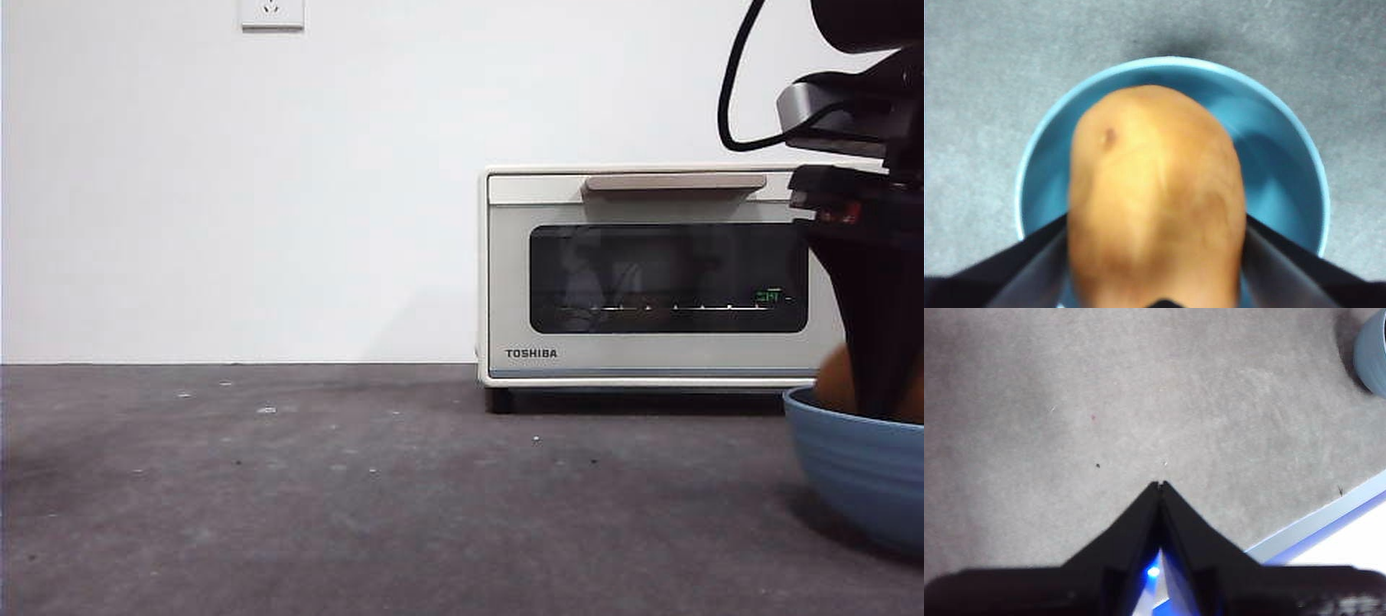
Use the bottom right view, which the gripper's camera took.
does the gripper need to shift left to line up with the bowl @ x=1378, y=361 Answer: no
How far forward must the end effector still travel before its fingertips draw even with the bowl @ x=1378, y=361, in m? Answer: The bowl @ x=1378, y=361: 0.292 m.
